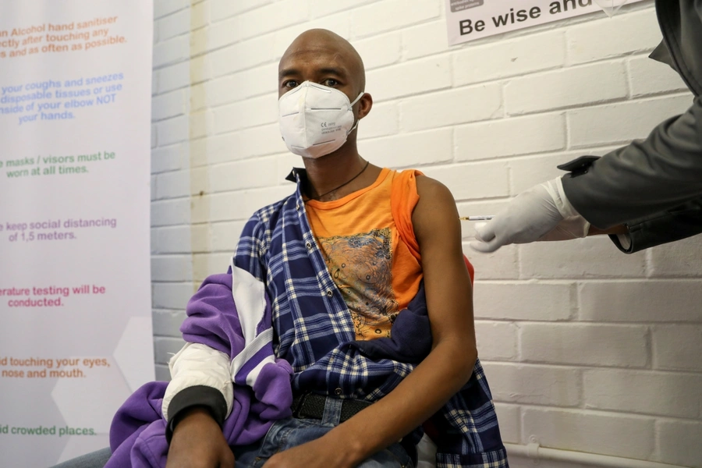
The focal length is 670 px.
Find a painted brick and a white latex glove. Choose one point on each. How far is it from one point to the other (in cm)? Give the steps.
Painted brick: pixel (585, 344), depth ≈ 137.0 cm
White latex glove: pixel (533, 219), depth ≈ 112.3 cm
Gap across the image ≈ 30.5 cm
Depth gap = 137.0 − 112.3 = 24.7 cm
Distance = √(gap across the image² + depth gap²) = √(30.5² + 24.7²) = 39.2 cm
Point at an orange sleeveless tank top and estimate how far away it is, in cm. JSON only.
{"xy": [371, 249], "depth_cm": 114.8}
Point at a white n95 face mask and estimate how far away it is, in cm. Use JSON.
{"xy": [315, 119], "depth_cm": 122.3}
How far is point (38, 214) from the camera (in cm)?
178.8
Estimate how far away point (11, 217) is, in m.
1.809
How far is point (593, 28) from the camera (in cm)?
137.4
